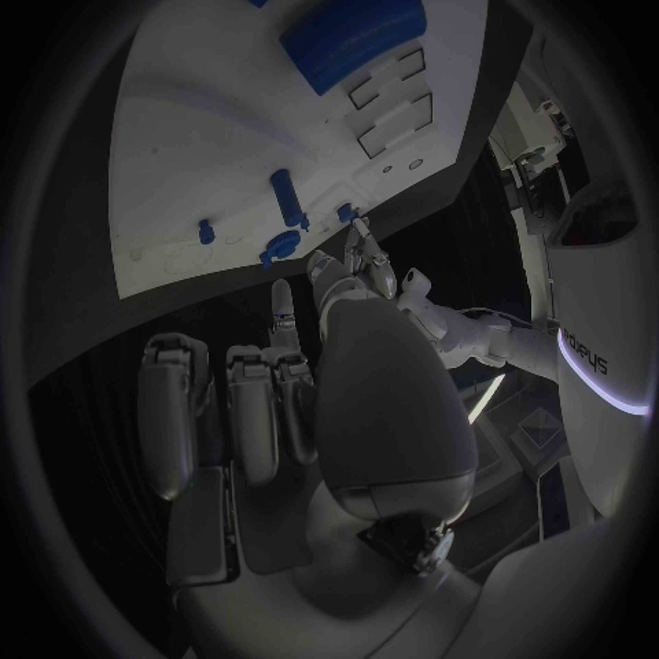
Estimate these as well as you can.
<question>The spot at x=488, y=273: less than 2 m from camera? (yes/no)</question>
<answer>Yes.</answer>
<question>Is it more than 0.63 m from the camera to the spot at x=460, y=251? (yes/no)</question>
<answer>Yes.</answer>
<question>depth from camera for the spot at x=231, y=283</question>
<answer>0.371 m.</answer>
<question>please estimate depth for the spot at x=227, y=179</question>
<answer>0.104 m.</answer>
